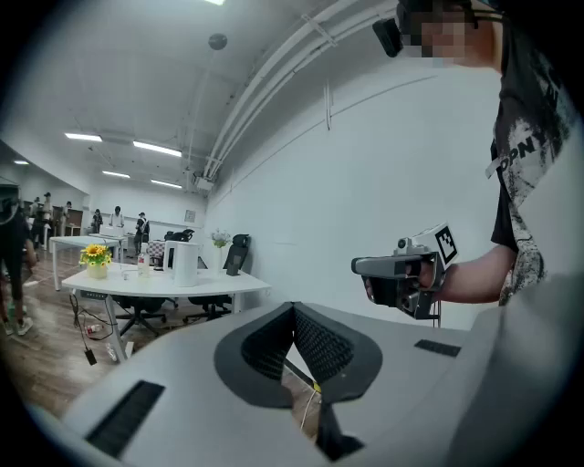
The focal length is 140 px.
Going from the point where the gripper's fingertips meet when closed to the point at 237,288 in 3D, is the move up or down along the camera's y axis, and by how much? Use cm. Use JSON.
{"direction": "down", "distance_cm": 27.3}

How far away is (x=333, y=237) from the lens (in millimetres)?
867

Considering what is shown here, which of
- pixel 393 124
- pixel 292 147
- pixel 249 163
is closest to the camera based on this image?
pixel 393 124

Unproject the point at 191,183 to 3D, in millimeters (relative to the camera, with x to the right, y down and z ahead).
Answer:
(-3935, -2007, 4518)

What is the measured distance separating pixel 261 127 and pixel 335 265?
105.23 inches

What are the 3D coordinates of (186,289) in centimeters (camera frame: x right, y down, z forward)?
(-55.9, 29.2, 60.1)

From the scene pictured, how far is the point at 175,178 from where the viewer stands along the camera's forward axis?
4.445 m

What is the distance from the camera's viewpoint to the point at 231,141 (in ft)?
7.289

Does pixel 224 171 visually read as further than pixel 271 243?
Yes

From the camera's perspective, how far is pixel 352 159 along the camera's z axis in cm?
81.0

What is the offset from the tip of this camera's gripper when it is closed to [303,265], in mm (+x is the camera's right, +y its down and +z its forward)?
(80, 182, 915)

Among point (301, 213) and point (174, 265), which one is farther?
point (301, 213)

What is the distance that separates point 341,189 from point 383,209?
30.9 centimetres

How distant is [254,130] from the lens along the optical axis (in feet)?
7.890

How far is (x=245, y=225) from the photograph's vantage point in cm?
192.6

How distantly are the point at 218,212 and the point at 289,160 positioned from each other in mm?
2930

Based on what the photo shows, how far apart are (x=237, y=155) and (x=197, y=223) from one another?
419.6 centimetres

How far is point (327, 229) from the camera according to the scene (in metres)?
0.909

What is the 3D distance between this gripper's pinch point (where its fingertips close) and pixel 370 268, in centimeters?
13.4

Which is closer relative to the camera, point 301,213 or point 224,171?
point 301,213

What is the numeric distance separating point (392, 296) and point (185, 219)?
7.055 m

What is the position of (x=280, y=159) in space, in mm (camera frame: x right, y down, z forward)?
(-129, -874, 1466)

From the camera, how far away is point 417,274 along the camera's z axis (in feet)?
0.547

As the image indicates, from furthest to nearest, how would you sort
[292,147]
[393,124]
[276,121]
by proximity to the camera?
1. [276,121]
2. [292,147]
3. [393,124]

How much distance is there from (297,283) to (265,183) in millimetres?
1251

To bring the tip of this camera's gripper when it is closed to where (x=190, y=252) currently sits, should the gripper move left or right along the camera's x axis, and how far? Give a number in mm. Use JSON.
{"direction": "left", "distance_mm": 569}

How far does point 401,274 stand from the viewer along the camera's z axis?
0.167 m
